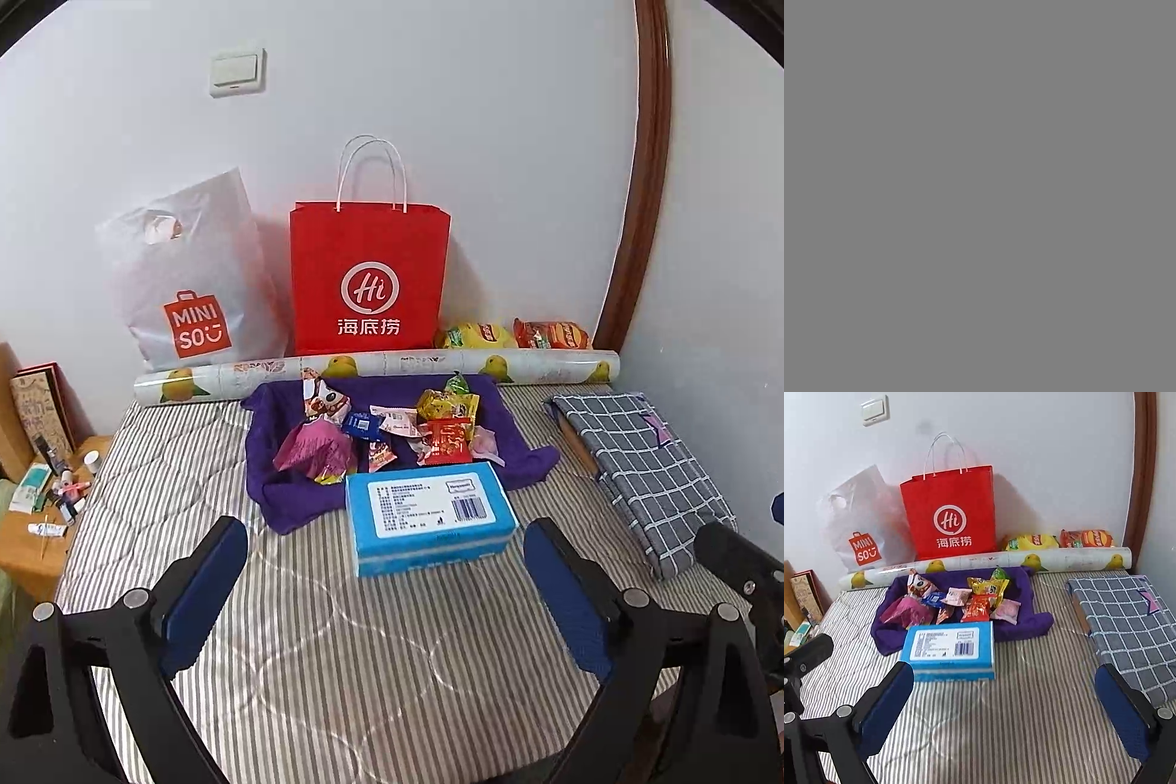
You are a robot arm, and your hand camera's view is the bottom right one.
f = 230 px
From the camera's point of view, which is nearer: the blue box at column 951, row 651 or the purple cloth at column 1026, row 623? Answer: the blue box
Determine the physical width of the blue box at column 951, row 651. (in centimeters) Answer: 9.8 cm
